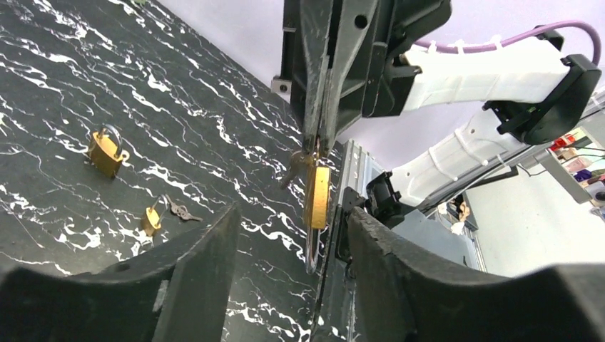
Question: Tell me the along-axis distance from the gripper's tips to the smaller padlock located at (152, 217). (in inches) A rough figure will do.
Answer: 5 in

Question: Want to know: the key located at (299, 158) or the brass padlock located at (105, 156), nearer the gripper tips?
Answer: The key

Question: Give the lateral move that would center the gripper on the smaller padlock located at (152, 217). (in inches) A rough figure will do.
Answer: Left 7 in

